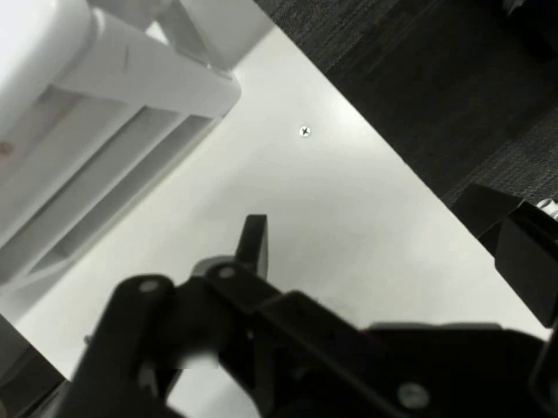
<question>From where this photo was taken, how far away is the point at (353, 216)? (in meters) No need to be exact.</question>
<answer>0.28</answer>
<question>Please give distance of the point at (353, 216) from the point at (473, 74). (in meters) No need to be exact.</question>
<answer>0.86</answer>
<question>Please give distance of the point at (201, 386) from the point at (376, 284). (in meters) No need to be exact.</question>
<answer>0.15</answer>
